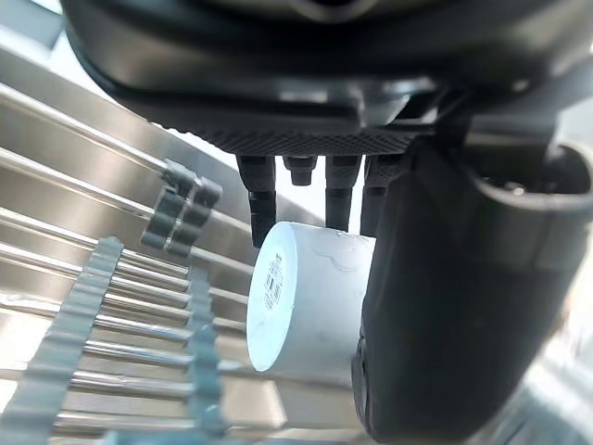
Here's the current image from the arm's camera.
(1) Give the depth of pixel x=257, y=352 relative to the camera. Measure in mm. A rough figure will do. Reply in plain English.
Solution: The image puts pixel x=257, y=352 at a depth of 105 millimeters.
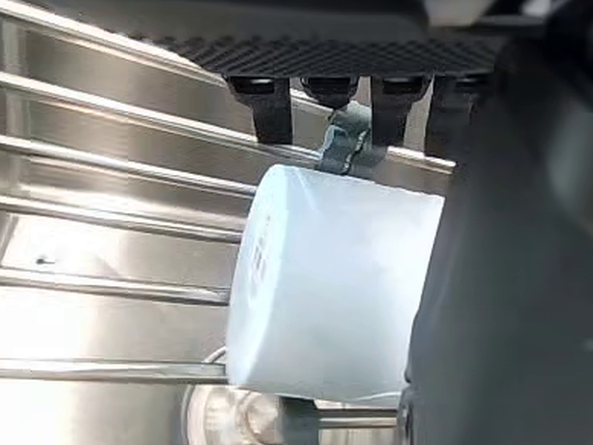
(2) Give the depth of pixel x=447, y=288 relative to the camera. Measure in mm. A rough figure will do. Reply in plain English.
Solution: The image puts pixel x=447, y=288 at a depth of 65 millimeters.
